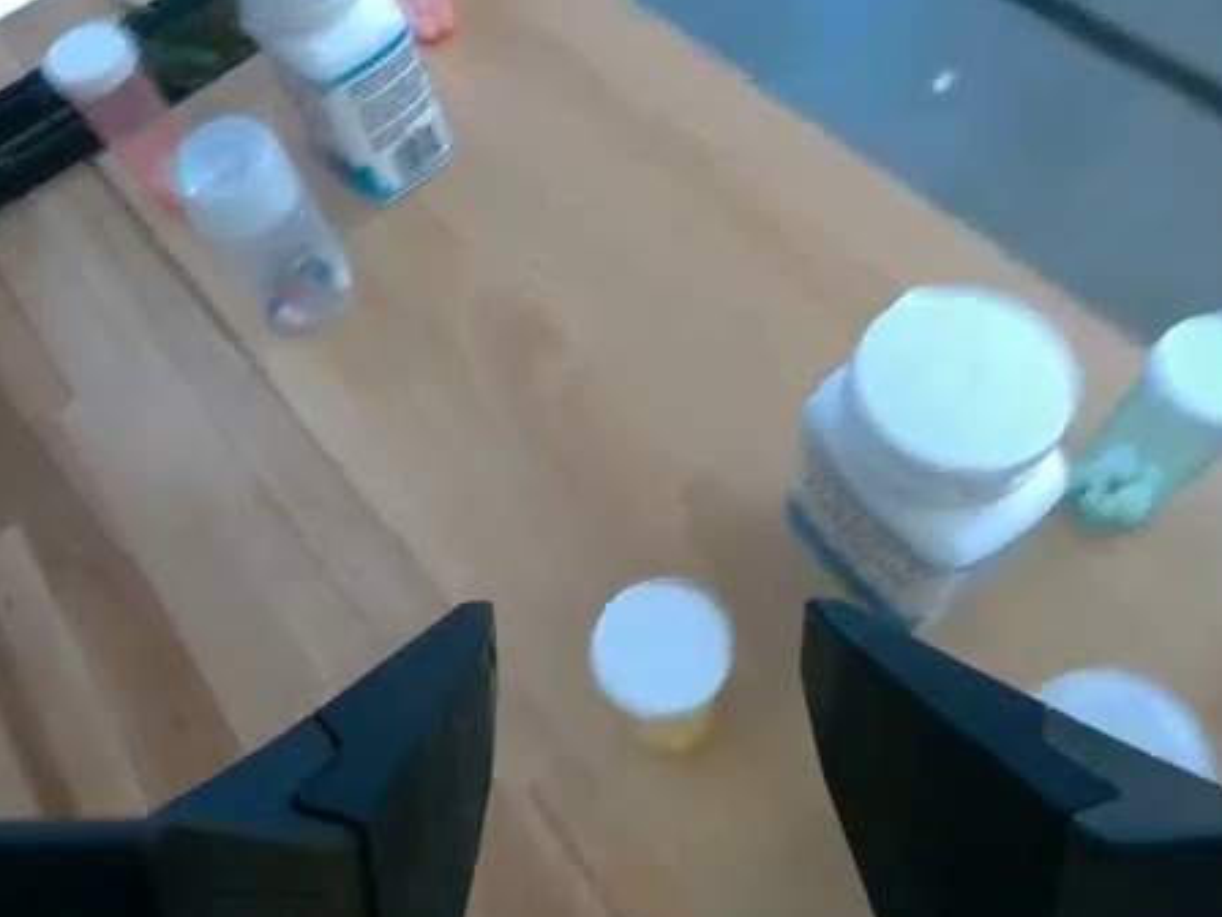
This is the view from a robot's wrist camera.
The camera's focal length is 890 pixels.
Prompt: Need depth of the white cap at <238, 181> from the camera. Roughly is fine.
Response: 10 in from the camera.

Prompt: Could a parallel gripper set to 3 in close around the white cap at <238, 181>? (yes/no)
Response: yes

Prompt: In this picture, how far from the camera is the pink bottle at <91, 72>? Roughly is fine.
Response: Around 11 in.

